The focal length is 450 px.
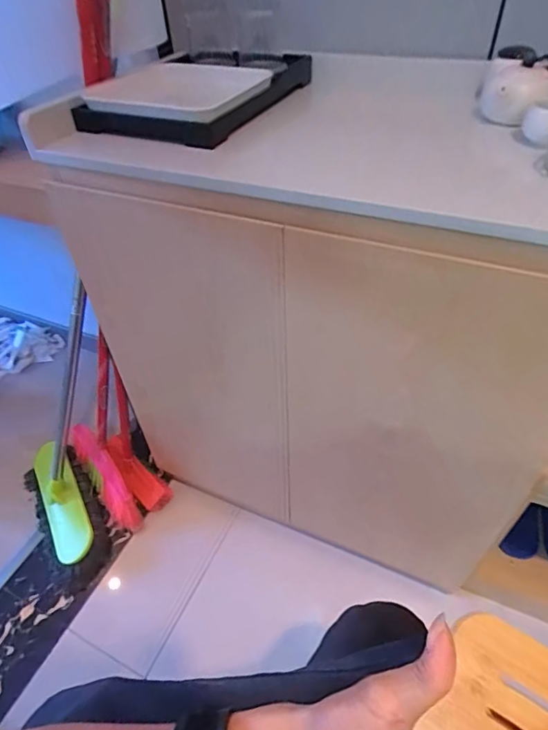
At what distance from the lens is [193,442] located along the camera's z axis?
100.6 centimetres

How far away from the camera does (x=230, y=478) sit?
1.054 m

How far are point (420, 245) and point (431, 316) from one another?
3.21 inches

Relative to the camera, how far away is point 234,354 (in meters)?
0.775

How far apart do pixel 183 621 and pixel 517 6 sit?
1.272 m

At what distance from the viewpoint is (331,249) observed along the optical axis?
51.2 cm

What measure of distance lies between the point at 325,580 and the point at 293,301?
30.02 inches

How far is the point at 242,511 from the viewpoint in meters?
1.078

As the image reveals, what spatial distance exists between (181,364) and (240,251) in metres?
0.318

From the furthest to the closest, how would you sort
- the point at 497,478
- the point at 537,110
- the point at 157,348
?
the point at 157,348 > the point at 497,478 > the point at 537,110

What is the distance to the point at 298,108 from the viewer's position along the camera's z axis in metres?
0.717

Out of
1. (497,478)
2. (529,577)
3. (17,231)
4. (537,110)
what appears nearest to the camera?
(537,110)

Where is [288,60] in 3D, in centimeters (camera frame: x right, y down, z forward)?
(2.3, -48.0, 70.5)

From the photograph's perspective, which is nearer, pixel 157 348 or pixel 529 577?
pixel 157 348

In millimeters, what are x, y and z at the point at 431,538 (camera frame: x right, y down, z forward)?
(270, 298, 768)

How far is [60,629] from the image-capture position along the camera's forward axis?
93.9 centimetres

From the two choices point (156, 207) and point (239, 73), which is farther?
point (239, 73)

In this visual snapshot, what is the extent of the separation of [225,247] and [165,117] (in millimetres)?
177

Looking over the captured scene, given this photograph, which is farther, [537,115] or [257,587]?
[257,587]

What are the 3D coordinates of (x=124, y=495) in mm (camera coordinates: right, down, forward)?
(-364, 317, 1087)

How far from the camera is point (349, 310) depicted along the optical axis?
558mm

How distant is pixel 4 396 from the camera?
1.434m

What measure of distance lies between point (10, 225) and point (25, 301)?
1.295 ft
